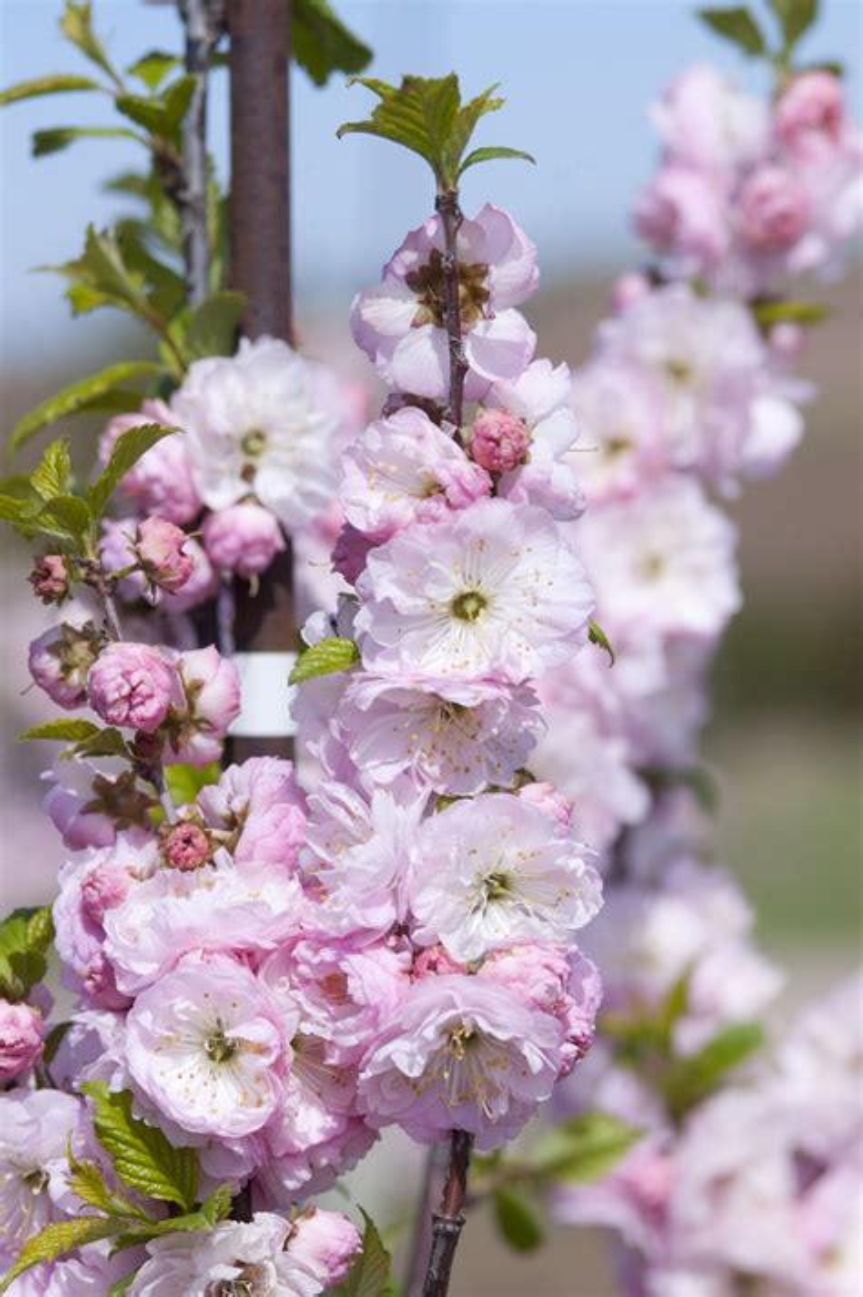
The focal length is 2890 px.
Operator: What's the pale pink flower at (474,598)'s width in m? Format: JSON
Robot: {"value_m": 0.036}
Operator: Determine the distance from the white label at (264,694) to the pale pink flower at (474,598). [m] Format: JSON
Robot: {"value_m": 0.108}
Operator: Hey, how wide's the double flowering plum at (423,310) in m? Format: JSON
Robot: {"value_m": 0.032}
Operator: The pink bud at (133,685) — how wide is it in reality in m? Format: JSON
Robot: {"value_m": 0.014}
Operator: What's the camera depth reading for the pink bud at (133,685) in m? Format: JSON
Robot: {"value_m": 0.449}
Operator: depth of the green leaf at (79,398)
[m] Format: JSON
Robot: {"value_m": 0.583}
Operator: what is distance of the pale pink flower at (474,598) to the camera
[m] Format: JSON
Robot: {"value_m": 0.452}
